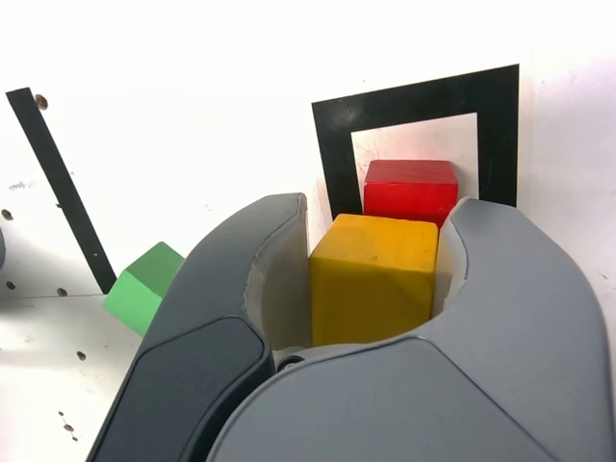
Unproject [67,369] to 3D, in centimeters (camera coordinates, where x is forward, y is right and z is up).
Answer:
(34.2, -21.8, -12.6)

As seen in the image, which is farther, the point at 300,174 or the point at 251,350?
the point at 300,174

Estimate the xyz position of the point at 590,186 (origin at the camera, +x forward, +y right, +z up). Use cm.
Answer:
(18.1, 13.9, 2.2)

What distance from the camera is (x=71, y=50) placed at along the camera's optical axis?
0.21 m

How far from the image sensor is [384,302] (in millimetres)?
121

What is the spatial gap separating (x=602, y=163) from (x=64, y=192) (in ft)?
1.03

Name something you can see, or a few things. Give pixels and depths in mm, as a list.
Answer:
- green cube (144, 287): 221 mm
- strip (58, 183): 253 mm
- red cube (412, 189): 161 mm

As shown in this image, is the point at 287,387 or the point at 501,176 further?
the point at 501,176

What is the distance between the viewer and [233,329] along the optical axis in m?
0.07

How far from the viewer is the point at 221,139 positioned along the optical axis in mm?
214

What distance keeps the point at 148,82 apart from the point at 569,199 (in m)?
0.23

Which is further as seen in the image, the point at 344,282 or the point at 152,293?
the point at 152,293

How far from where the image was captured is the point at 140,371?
66 mm

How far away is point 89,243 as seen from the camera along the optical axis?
0.887 feet

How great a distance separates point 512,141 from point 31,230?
32.3 cm

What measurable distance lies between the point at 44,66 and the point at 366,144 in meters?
0.19

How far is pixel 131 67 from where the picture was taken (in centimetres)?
20.8

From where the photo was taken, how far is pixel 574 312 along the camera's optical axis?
0.215ft
